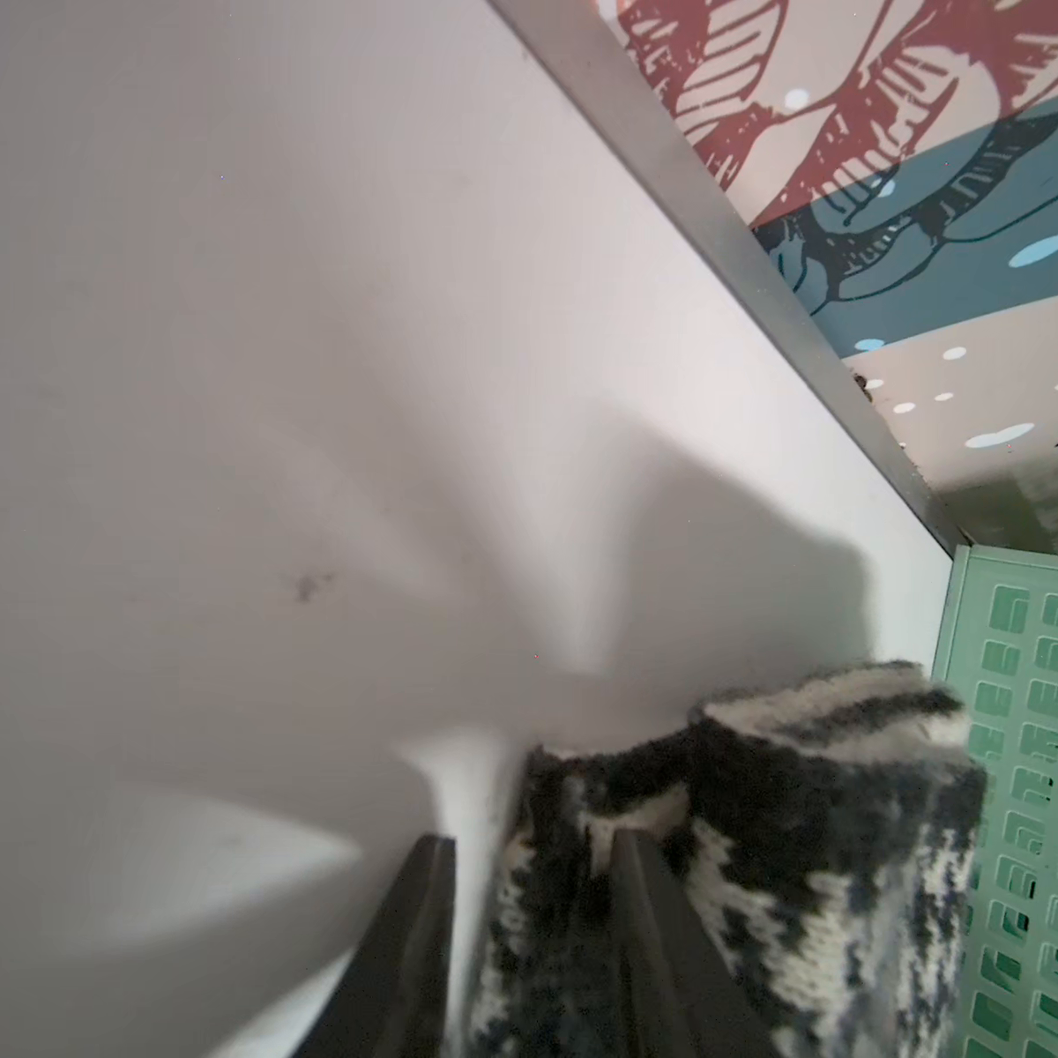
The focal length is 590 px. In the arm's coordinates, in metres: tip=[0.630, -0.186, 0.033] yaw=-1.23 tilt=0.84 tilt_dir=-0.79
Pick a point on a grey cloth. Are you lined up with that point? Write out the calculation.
Grey cloth: pixel (807, 802)
Going straight down, the gripper lands at: (482, 814)
Offset right in the picture ≈ 0.027 m
Offset up in the picture ≈ 0.011 m
Picture right, in the arm's axes = (cos(yaw), sin(yaw)) = (cos(-1.23), sin(-1.23)) = (0.334, -0.942)
Picture up, in the arm's axes = (-sin(yaw), cos(yaw)) = (0.942, 0.334)
Move = offset right × picture right + offset up × picture up = 0.027 × (0.334, -0.942) + 0.011 × (0.942, 0.334) = (0.019, -0.022) m
Goal = tip + move = (0.630, -0.186) + (0.019, -0.022) = (0.649, -0.208) m
Length of the move = √(0.019² + (-0.022)²) = 0.029 m
Lined up (within 0.02 m)? 0.029 ≥ 0.02, so no
